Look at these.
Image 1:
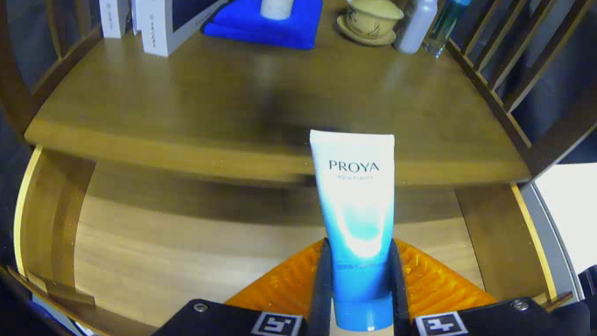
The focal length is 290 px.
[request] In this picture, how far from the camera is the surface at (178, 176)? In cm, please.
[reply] 20.5
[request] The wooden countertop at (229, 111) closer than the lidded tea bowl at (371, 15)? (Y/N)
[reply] Y
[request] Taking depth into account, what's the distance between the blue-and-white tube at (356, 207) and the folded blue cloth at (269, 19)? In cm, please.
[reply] 29.8
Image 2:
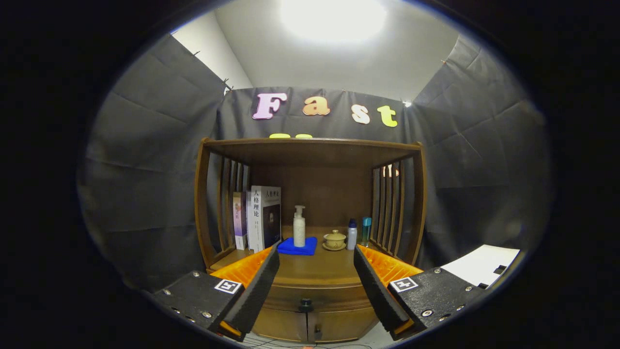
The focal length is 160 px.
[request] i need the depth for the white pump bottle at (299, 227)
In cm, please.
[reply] 53.7
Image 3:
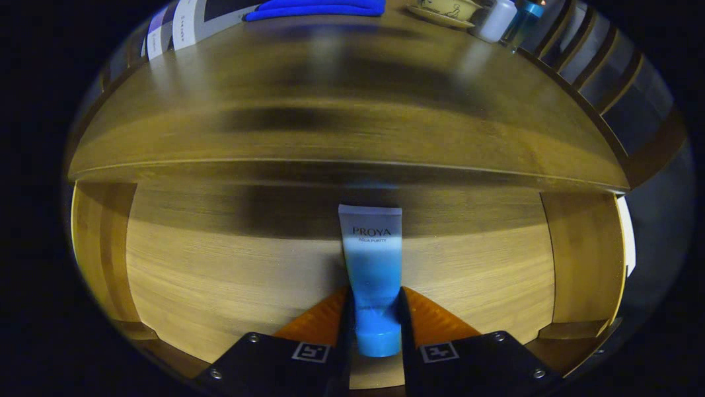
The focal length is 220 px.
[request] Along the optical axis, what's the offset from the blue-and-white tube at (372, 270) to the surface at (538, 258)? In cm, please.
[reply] 3.0
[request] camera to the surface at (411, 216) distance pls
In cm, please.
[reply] 17.2
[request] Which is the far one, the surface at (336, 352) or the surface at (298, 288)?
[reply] surface at (298, 288)
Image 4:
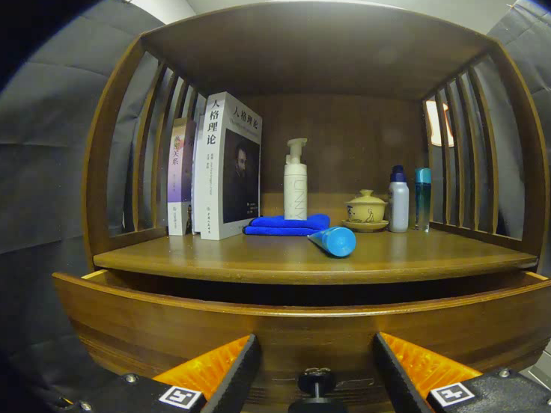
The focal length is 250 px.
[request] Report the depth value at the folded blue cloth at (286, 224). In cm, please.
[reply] 39.8
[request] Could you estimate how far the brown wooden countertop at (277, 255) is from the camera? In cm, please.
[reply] 25.6
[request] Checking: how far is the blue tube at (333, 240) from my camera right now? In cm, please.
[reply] 23.9
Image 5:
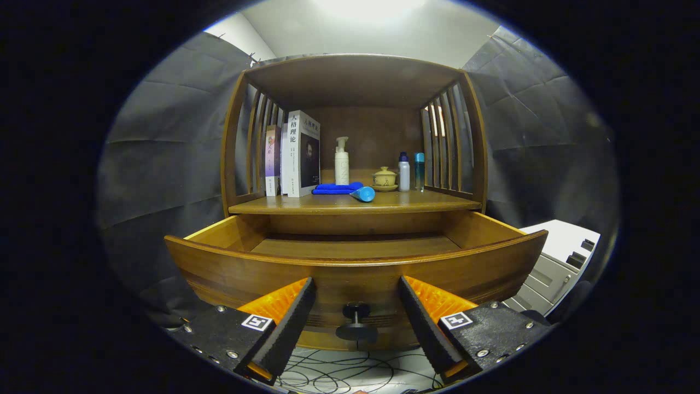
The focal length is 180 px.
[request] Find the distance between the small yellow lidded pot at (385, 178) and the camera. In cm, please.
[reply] 52.0
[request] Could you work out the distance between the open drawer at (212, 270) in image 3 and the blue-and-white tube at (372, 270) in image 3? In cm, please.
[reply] 12.9
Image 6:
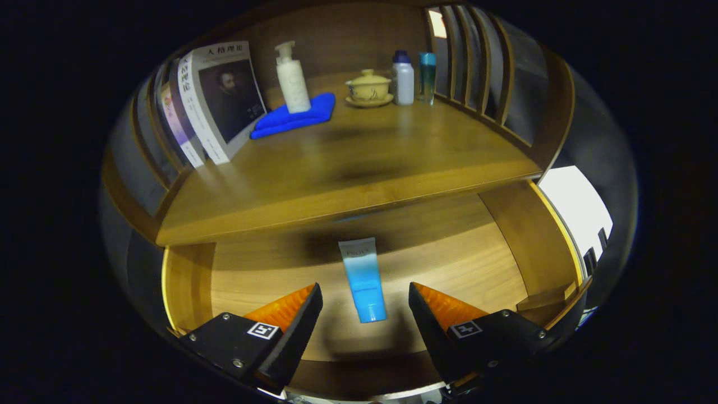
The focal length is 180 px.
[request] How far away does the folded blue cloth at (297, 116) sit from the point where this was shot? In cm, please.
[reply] 23.7
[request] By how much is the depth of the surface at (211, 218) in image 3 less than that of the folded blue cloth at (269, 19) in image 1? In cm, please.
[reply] 15.5
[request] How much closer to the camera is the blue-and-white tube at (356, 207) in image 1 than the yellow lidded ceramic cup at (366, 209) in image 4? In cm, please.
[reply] 26.7
